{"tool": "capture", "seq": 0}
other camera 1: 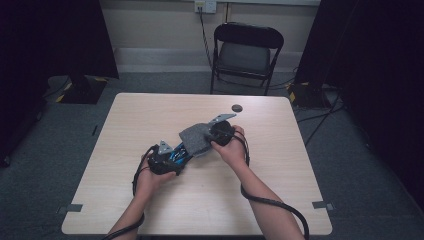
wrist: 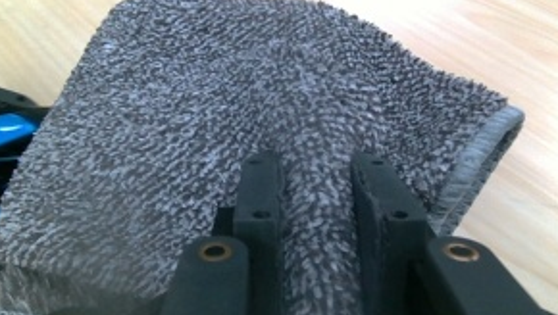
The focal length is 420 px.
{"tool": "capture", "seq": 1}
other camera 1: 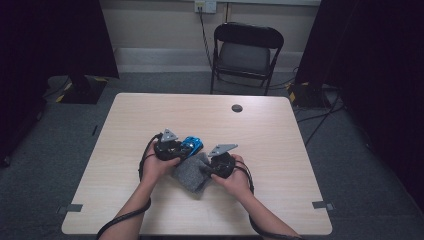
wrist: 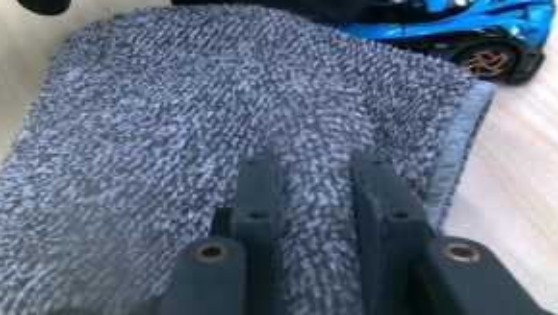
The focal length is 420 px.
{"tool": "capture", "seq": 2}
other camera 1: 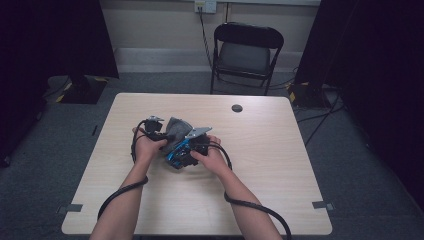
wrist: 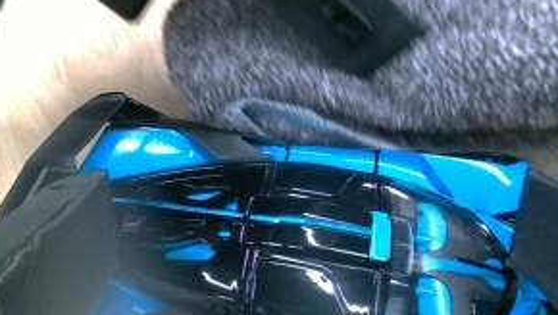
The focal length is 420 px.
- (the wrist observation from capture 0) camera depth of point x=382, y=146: 11.5 cm
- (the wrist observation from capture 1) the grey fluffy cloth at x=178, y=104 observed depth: 9.3 cm
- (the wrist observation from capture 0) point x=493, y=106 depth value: 12.4 cm
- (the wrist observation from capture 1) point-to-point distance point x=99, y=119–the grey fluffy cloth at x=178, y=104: 1.7 cm
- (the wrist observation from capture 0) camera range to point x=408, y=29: 24.3 cm
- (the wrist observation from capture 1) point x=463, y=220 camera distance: 14.0 cm
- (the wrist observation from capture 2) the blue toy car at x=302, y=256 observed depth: 8.7 cm
